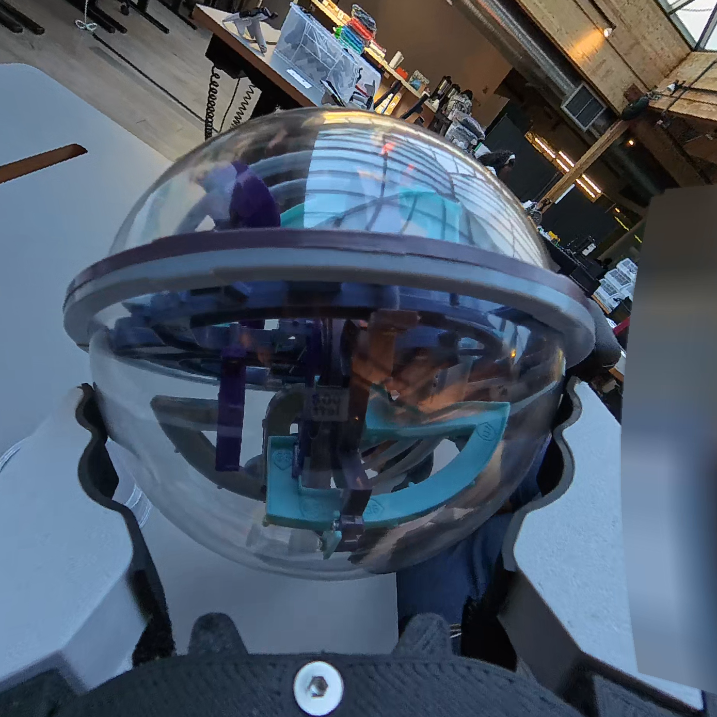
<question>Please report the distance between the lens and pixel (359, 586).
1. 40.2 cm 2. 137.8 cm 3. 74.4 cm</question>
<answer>1.</answer>
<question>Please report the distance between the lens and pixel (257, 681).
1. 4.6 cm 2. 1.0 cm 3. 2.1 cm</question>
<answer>1.</answer>
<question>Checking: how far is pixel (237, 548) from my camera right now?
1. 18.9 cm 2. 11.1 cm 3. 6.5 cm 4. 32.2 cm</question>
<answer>2.</answer>
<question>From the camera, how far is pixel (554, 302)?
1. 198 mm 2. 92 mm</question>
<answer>2.</answer>
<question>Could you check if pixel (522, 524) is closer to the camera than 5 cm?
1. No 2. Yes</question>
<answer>1.</answer>
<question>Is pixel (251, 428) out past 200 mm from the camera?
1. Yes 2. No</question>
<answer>2.</answer>
